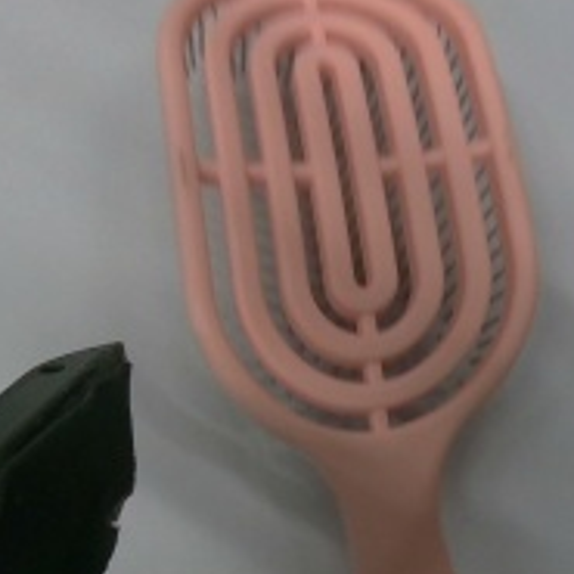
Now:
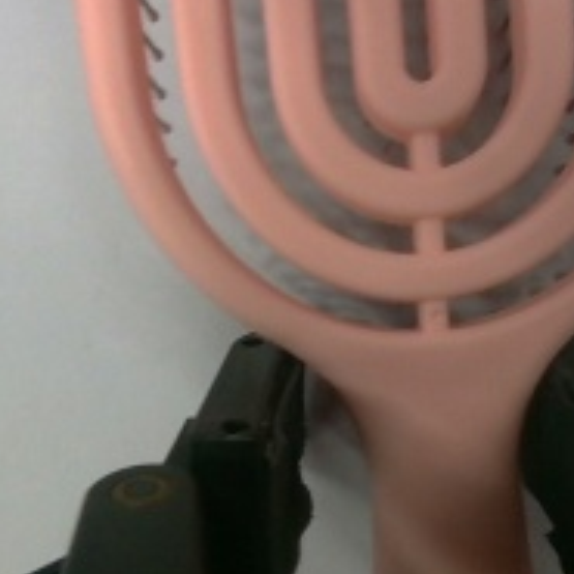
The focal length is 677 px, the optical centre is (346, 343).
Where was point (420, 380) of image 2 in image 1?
[373, 462]
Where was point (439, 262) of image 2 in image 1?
[379, 387]
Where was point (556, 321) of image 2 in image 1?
[450, 419]
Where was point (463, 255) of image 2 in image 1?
[393, 383]
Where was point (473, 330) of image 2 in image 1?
[403, 428]
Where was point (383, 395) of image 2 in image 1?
[351, 474]
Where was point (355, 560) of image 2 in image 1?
out of view
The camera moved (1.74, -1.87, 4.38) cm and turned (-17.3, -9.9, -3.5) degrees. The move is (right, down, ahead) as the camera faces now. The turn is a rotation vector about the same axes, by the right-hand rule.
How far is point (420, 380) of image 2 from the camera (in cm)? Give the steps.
Same point in image 1: (373, 462)
Lens distortion: small
With the camera's turn undone = (373, 462) rotated by (17.3, 9.9, 3.5) degrees = (491, 261)
Disparity in y = 261 - 380 = -119 px
Pixels from centre = 261 - 343 = -82 px
Depth = (focal length × move down - pixels from centre × move ahead) / disparity = (677 × (-1.87) - (-82) × 4.38) / (-119) = (-1265.99 - (-359.16)) / (-119) = -906.83 / (-119) = 7.6 cm
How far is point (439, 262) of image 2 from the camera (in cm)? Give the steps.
Same point in image 1: (379, 387)
Lens distortion: small
With the camera's turn undone = (379, 387) rotated by (17.3, 9.9, 3.5) degrees = (505, 183)
Disparity in y = 183 - 262 = -79 px
Pixels from centre = 183 - 343 = -160 px
Depth = (focal length × move down - pixels from centre × move ahead) / disparity = (677 × (-1.87) - (-160) × 4.38) / (-79) = (-1265.99 - (-700.8)) / (-79) = -565.19 / (-79) = 7.2 cm
